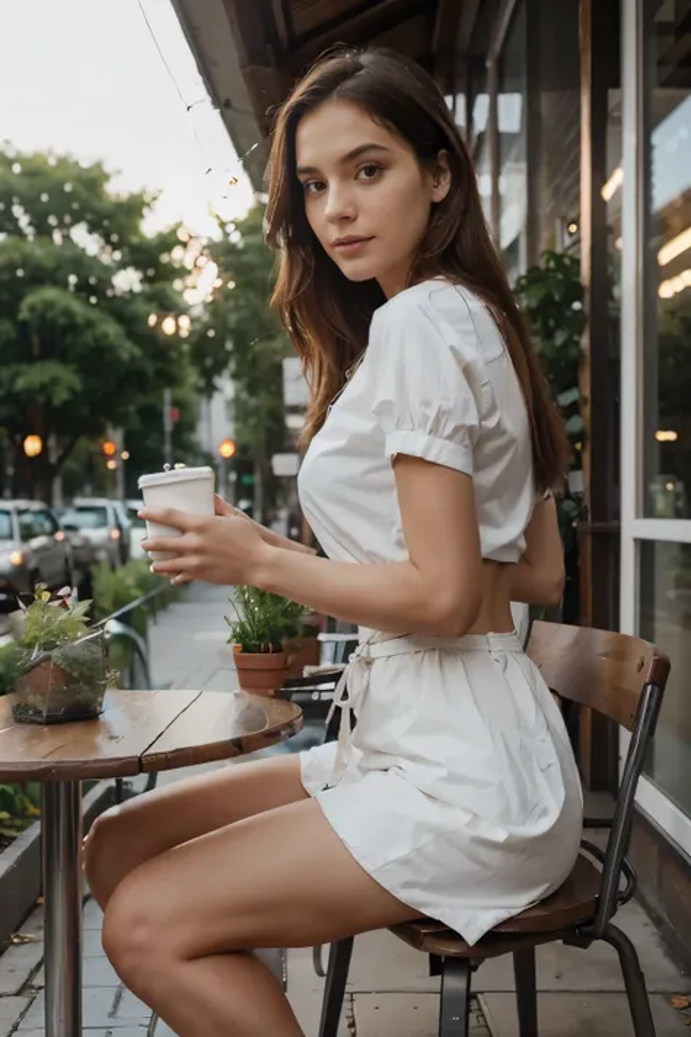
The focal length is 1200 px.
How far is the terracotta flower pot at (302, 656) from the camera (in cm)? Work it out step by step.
Opposite edges: (300, 636), (300, 675)
True span: about 14.9 cm
Span in the image = 675 - 636 = 39 px
Depth = focal length * true span / span in the image = 1200 * 14.9 / 39 = 458.5 cm
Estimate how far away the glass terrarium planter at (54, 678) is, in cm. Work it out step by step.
Opposite edges: (15, 680), (107, 680)
True span: about 14.6 cm
Span in the image = 107 - 15 = 92 px
Depth = focal length * true span / span in the image = 1200 * 14.6 / 92 = 190.4 cm
